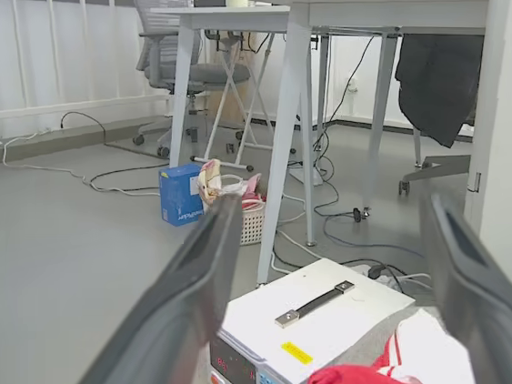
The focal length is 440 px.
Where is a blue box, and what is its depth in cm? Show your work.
Position in the image: (183, 209)
Edges: (179, 165), (182, 223)
Apparent size = √((182 − 179)² + (223 − 165)²) = 58 px
Physical size ≈ 21.9 cm
Distance from the camera = focal length × physical size ÷ apparent size = 440 × 21.9 ÷ 58 = 166.1 cm
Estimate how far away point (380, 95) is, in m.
1.567
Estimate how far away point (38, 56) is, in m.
2.510
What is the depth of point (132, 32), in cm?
294.2
